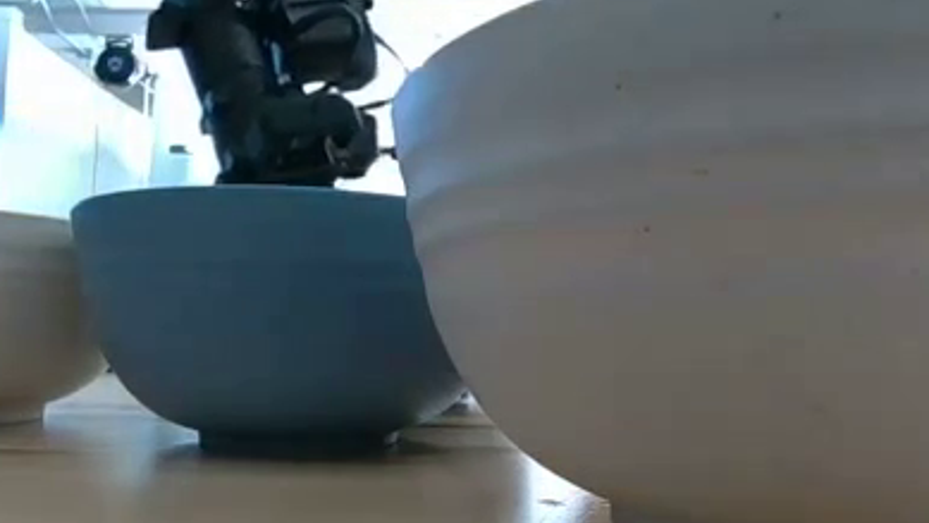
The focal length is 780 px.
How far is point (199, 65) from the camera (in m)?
0.515
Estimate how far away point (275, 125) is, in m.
0.434
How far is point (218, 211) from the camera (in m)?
0.558
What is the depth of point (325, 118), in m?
0.451
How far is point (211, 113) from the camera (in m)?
0.511
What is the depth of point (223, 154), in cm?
50.4
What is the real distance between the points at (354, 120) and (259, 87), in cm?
9.3
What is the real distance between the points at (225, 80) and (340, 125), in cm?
10.7
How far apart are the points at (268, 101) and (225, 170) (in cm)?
8.7
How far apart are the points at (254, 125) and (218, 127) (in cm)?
7.8
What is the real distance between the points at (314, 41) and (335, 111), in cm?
11.6
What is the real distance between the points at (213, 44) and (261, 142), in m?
0.118
